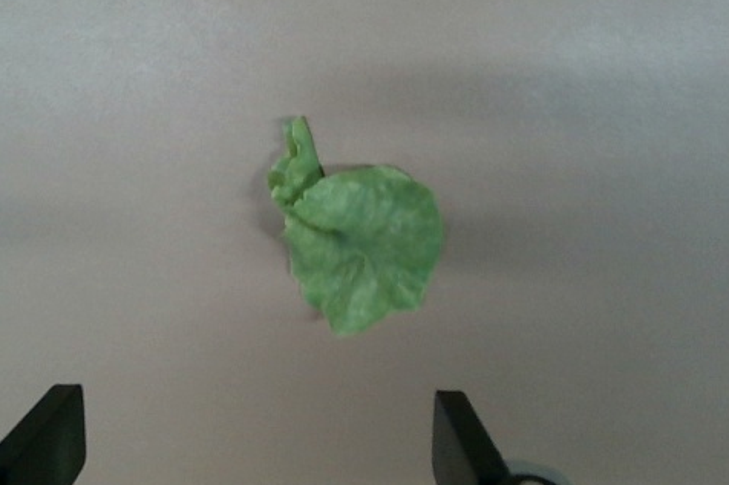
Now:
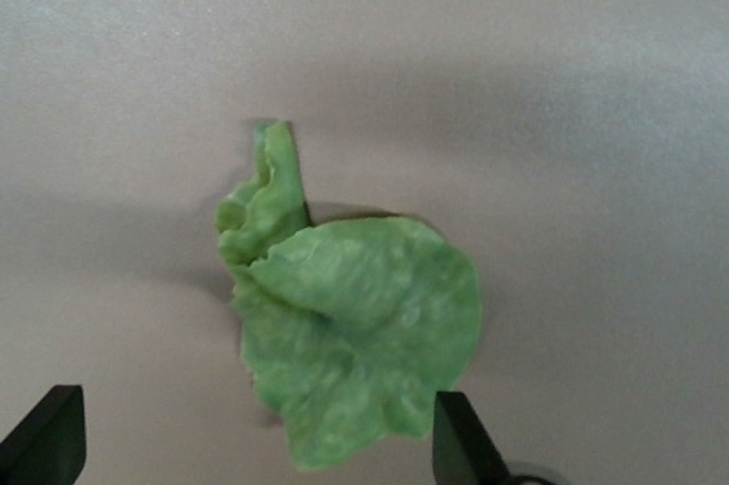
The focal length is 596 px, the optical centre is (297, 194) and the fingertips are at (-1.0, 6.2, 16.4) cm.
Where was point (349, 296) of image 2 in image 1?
[355, 217]
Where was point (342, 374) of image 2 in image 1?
[358, 271]
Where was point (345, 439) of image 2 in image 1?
[366, 312]
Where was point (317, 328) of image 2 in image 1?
[338, 242]
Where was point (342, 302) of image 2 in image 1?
[351, 222]
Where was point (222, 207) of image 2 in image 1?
[269, 175]
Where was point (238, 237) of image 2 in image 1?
[283, 190]
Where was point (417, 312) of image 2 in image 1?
[399, 224]
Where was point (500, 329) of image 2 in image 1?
[455, 232]
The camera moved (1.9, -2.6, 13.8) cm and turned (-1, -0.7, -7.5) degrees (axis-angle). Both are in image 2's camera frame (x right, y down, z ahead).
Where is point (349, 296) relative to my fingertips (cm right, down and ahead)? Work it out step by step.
Match in image 1: (355, 217)
Lens distortion: small
Corrected for the turn = (355, 217) rotated by (1, 0.7, 7.5) degrees = (359, 214)
Parallax in y = 214 - 296 = -82 px
Pixels from centre = 214 - 194 = 20 px
Depth = (focal length · move down - pixels from centre · move ahead) / parallax = (596 · (-2.6) - 20 · 13.8) / (-82) = (-1549.6 - 276) / (-82) = -1825.6 / (-82) = 22.3 cm
Right of the camera = (x - centre x) · depth / focal length = (349 - 297) · 22.3 / 596 = 1.9 cm
Down from the camera = (y - centre y) · depth / focal length = (296 - 194) · 22.3 / 596 = 3.8 cm
From the fingertips = (right, down, depth) - fingertips = (1.9, 3.8, 22.3) - (-1.0, 6.2, 16.4) = (2.9, -2.4, 5.9) cm
Between the fingers? no
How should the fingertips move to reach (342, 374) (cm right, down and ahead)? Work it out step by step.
Match in image 1: (358, 271)
Lens distortion: small
Corrected for the turn = (358, 271) rotated by (1, 0.7, 7.5) degrees = (355, 268)
Parallax in y = 268 - 374 = -106 px
Pixels from centre = 268 - 194 = 74 px
Depth = (focal length · move down - pixels from centre · move ahead) / parallax = (596 · (-2.6) - 74 · 13.8) / (-106) = (-1549.6 - 1021.2) / (-106) = -2570.8 / (-106) = 24.3 cm
Right of the camera = (x - centre x) · depth / focal length = (342 - 297) · 24.3 / 596 = 1.8 cm
Down from the camera = (y - centre y) · depth / focal length = (374 - 194) · 24.3 / 596 = 7.3 cm
From the fingertips = (right, down, depth) - fingertips = (1.8, 7.3, 24.3) - (-1.0, 6.2, 16.4) = (2.8, 1.1, 7.9) cm
Between the fingers? no
